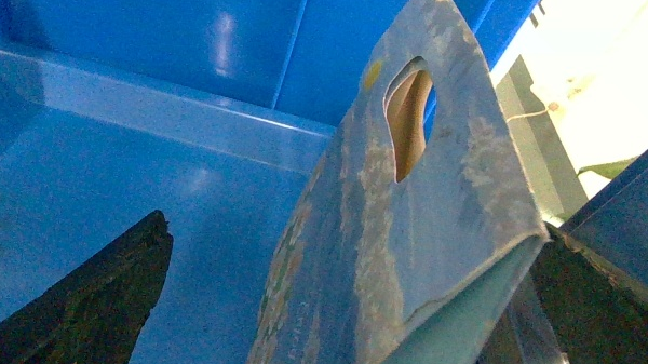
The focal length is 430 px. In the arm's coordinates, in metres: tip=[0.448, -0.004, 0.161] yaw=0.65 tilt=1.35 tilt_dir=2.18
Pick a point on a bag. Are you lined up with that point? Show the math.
Bag: pixel (412, 240)
Spot straight below the gripper: (327, 275)
Gap right in the picture ≈ 0.008 m
Gap up in the picture ≈ -0.013 m, ignoring height (the point only appears above the landing spot because of the viewpoint)
Picture right, in the arm's axes = (cos(yaw), sin(yaw)) = (cos(0.65), sin(0.65)) = (0.796, 0.605)
Picture up, in the arm's axes = (-sin(yaw), cos(yaw)) = (-0.605, 0.796)
Move = gap right × picture right + gap up × picture up = 0.008 × (0.796, 0.605) + (-0.013) × (-0.605, 0.796) = (0.014, -0.006) m
New position = tip + move = (0.448, -0.004) + (0.014, -0.006) = (0.462, -0.010) m
Distance to move = √(0.014² + (-0.006)²) = 0.015 m
Lined up (within 0.02 m)? 0.015 < 0.02, so yes
